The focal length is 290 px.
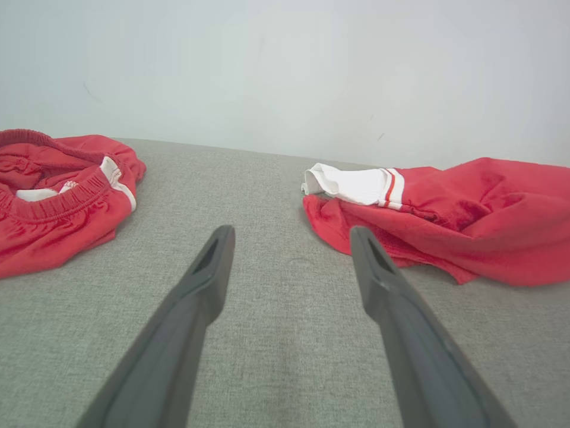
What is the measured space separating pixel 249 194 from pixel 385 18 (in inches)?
16.77

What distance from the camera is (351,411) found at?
0.153 metres

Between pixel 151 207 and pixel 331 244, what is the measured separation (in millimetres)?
172

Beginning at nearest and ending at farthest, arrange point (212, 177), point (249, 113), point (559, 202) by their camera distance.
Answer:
point (559, 202)
point (212, 177)
point (249, 113)

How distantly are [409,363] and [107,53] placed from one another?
636 millimetres

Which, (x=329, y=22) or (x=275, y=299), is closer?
(x=275, y=299)

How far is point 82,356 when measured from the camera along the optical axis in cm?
15.6

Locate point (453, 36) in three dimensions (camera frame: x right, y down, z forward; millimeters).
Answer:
(305, -321, 516)

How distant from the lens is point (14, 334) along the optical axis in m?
0.160

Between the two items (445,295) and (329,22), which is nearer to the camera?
(445,295)

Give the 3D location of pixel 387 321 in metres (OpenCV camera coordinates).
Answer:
(0.028, 0.029, 0.076)

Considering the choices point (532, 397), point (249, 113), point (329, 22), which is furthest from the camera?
point (249, 113)

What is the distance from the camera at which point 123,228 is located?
24.0 cm

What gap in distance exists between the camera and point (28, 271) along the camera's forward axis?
190mm

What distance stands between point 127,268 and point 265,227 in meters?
0.117

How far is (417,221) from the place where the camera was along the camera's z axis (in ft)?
0.747

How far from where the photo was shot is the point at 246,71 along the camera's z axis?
0.527 meters

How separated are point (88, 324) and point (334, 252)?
18.5 cm

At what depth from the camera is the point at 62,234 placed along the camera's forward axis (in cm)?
20.5

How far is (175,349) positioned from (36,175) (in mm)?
312

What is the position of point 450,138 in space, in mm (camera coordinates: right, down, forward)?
(356, -162, 617)

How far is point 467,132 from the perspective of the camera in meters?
0.612
